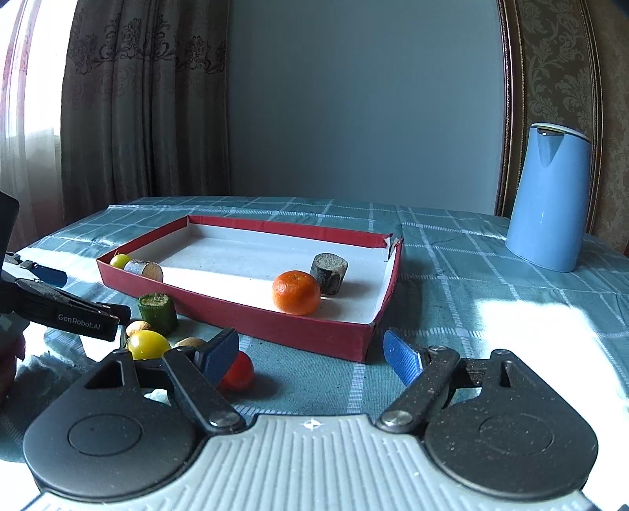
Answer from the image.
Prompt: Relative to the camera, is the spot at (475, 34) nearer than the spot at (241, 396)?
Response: No.

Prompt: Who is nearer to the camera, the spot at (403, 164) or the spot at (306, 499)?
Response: The spot at (306, 499).

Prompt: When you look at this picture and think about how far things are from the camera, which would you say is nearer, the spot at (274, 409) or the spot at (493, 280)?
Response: The spot at (274, 409).

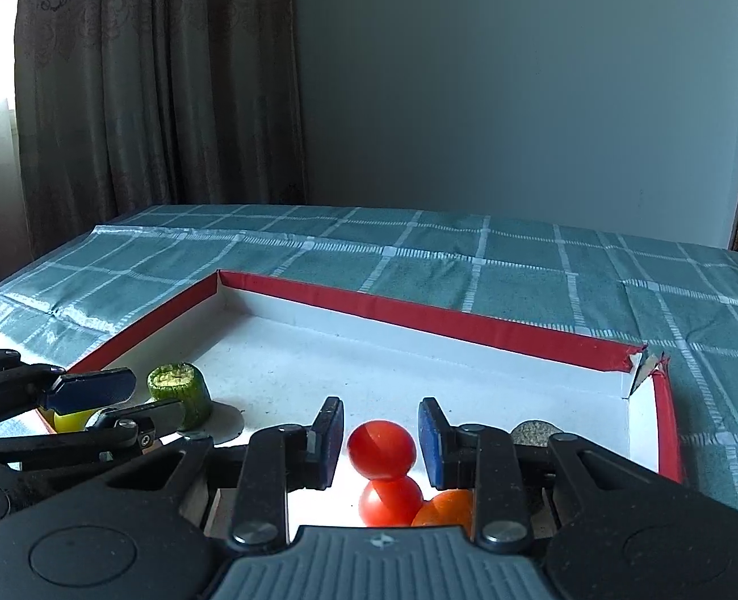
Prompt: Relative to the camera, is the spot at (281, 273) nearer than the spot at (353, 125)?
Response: Yes.

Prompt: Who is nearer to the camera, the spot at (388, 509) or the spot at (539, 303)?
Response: The spot at (388, 509).

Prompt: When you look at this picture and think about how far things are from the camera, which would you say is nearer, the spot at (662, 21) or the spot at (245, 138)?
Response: The spot at (662, 21).

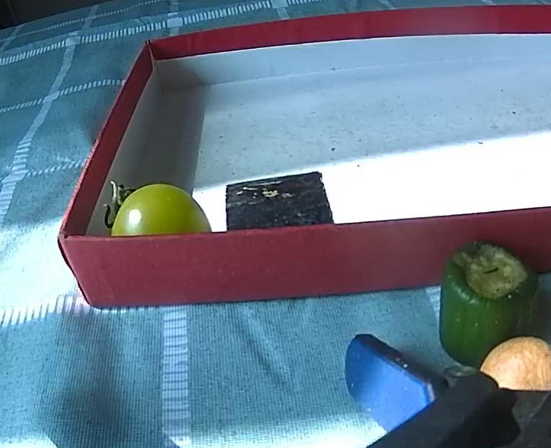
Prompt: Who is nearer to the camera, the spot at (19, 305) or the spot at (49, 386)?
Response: The spot at (49, 386).

